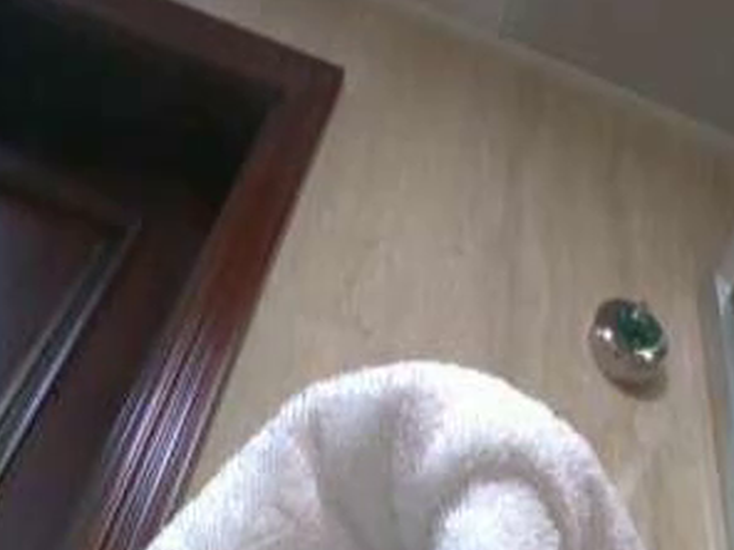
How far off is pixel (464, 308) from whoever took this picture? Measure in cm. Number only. 91.9
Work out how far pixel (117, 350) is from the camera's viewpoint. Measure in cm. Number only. 93.7
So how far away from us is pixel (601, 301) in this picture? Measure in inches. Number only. 38.3
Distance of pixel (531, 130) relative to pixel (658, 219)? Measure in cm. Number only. 21.0
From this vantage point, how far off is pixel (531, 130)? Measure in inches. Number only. 47.1
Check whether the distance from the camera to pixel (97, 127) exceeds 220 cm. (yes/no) No.
